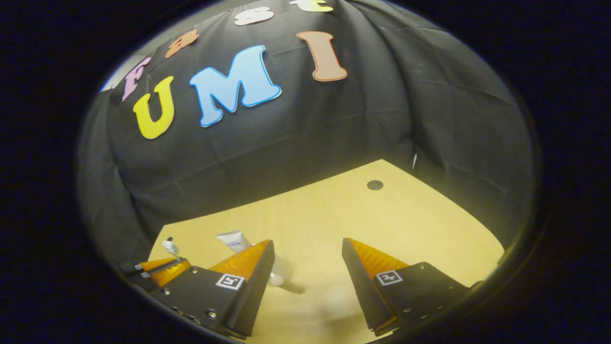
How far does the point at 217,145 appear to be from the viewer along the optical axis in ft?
1.716

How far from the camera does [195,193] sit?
1.884 feet

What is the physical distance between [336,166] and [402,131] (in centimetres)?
38.0

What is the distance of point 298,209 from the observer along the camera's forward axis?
0.479 meters

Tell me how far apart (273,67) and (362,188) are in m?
0.605

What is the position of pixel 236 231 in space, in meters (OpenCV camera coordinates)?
(-0.104, 0.094, 0.197)

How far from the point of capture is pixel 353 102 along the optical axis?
1.814ft

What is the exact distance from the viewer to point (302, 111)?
0.533 metres

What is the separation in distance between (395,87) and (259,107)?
59.0 cm

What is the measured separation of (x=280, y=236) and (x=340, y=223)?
166mm

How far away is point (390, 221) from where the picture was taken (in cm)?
33.3

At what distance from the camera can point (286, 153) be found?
0.594 metres

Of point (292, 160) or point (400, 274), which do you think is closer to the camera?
point (400, 274)

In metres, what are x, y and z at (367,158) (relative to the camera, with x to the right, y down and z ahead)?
(0.294, -0.092, 0.688)

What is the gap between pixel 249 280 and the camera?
0.071 meters

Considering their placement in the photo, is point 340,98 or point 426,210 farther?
point 340,98

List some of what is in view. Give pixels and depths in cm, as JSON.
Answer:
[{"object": "toothpaste", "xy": [232, 240], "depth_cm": 19.5}]

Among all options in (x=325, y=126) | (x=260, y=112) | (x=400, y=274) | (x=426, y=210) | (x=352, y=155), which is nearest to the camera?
(x=400, y=274)
